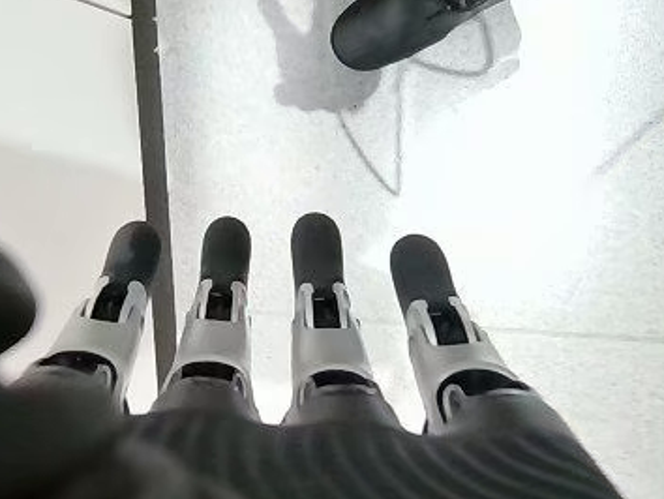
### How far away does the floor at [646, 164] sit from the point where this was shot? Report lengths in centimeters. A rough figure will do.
52 centimetres.

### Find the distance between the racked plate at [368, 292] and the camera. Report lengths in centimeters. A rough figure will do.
Not visible.

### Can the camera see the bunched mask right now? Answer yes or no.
No.

